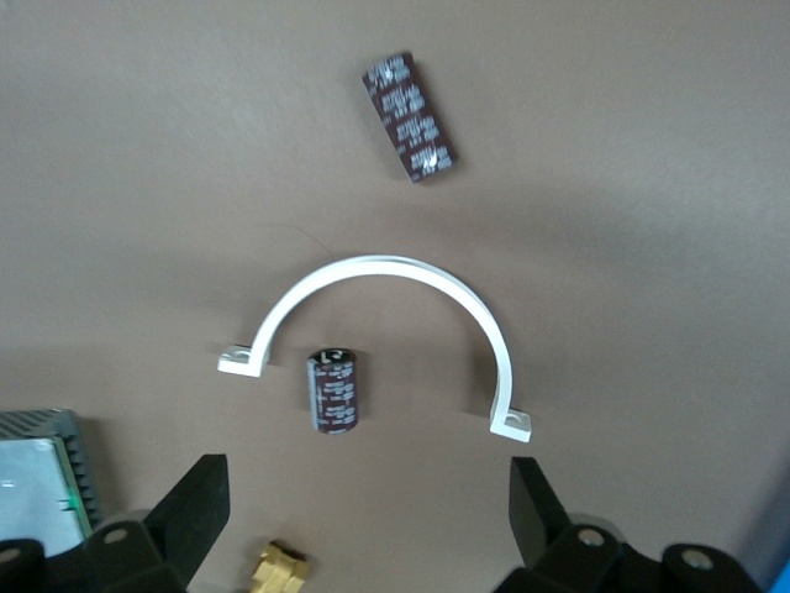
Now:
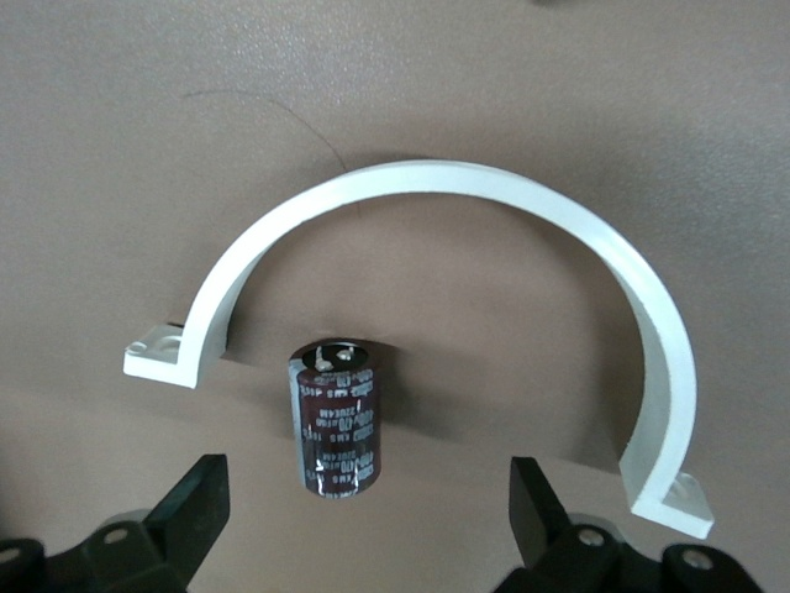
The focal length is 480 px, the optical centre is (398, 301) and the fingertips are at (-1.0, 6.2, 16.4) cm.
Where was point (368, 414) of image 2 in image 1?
[350, 385]
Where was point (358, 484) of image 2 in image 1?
[347, 425]
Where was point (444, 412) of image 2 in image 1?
[393, 386]
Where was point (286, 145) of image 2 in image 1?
[304, 248]
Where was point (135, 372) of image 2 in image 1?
[226, 369]
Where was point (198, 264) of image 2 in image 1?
[254, 312]
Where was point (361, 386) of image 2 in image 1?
[346, 369]
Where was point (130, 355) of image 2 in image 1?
[222, 360]
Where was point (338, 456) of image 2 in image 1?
[335, 408]
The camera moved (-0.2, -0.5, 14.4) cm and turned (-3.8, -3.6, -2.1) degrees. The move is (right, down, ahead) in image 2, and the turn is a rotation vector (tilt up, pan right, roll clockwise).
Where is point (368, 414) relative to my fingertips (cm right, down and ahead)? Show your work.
In image 1: (350, 385)
Lens distortion: small
With the camera's turn undone = (350, 385) rotated by (3.8, 3.6, 2.1) degrees = (378, 351)
Parallax in y = 351 - 414 = -63 px
Pixels from centre = 351 - 301 = 50 px
Depth = (focal length * move down - pixels from centre * move ahead) / parallax = (480 * (-0.5) - 50 * 14.4) / (-63) = (-240 - 720) / (-63) = -960 / (-63) = 15.2 cm
Right of the camera = (x - centre x) * depth / focal length = (368 - 398) * 15.2 / 480 = -0.9 cm
Down from the camera = (y - centre y) * depth / focal length = (414 - 301) * 15.2 / 480 = 3.6 cm
Offset = (right, down, depth) - fingertips = (-0.9, 3.6, 15.2) - (-1.0, 6.2, 16.4) = (0.1, -2.6, -1.2) cm
Between the fingers? no
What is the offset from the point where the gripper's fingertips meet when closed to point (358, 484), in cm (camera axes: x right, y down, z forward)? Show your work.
In image 1: (347, 425)
Lens distortion: small
With the camera's turn undone = (347, 425) rotated by (3.8, 3.6, 2.1) degrees = (374, 390)
Parallax in y = 390 - 484 = -94 px
Pixels from centre = 390 - 301 = 89 px
Depth = (focal length * move down - pixels from centre * move ahead) / parallax = (480 * (-0.5) - 89 * 14.4) / (-94) = (-240 - 1281.6) / (-94) = -1521.6 / (-94) = 16.2 cm
Right of the camera = (x - centre x) * depth / focal length = (358 - 398) * 16.2 / 480 = -1.4 cm
Down from the camera = (y - centre y) * depth / focal length = (484 - 301) * 16.2 / 480 = 6.2 cm
Offset = (right, down, depth) - fingertips = (-1.4, 6.2, 16.2) - (-1.0, 6.2, 16.4) = (-0.4, 0.0, -0.2) cm
Between the fingers? yes
